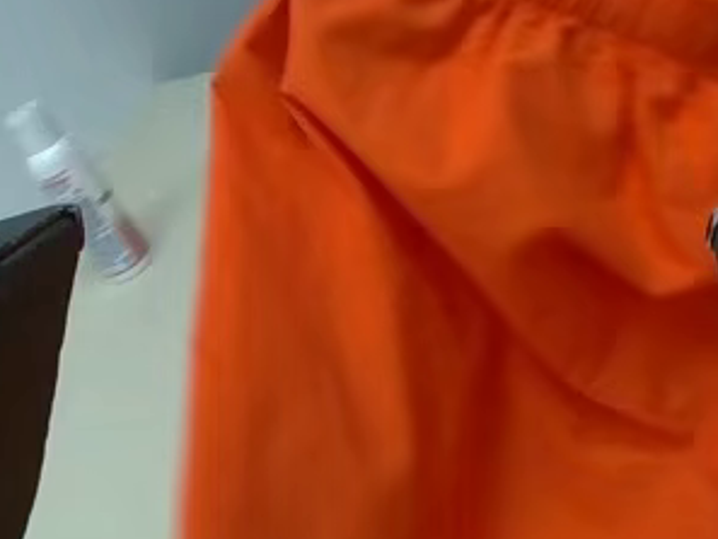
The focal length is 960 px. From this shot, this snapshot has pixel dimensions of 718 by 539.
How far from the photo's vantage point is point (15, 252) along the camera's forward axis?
86mm

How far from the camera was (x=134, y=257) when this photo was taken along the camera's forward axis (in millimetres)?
667

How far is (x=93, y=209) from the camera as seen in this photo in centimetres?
64.3

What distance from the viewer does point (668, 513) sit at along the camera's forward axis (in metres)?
0.294

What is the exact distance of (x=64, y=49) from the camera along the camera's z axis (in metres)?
0.848
